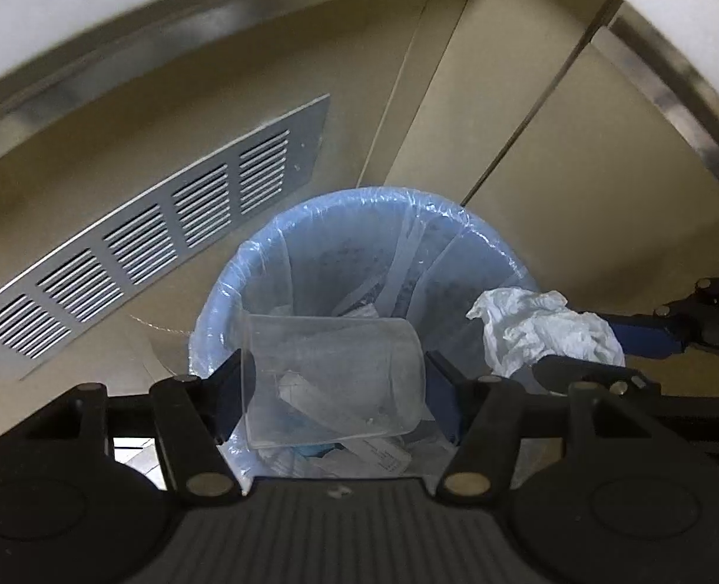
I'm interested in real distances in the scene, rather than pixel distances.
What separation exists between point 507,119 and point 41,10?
260 millimetres

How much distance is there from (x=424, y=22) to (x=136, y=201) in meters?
0.175

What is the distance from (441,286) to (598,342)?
0.204 m

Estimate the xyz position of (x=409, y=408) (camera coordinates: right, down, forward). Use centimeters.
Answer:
(1.6, 3.8, 13.9)

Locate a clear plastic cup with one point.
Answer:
(333, 380)

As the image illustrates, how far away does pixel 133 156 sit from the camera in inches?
5.70

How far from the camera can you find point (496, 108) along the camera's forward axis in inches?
9.99

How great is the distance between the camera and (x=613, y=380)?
15.0 cm

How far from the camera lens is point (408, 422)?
0.455 ft

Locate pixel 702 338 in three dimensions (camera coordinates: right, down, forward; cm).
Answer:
(14.5, 2.4, 14.3)

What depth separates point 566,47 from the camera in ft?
0.620

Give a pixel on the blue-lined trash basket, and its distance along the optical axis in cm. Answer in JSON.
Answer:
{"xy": [350, 245], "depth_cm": 34.4}

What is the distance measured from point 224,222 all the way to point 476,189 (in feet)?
0.613

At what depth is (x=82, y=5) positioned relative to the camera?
6.1cm

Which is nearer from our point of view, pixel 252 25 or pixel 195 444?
pixel 195 444

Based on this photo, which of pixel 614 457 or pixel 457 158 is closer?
pixel 614 457

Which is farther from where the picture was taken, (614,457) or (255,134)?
(255,134)

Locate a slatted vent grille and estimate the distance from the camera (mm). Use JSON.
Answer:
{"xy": [144, 232], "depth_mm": 191}

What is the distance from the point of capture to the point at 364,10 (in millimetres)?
165

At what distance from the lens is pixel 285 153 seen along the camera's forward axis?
0.225 metres
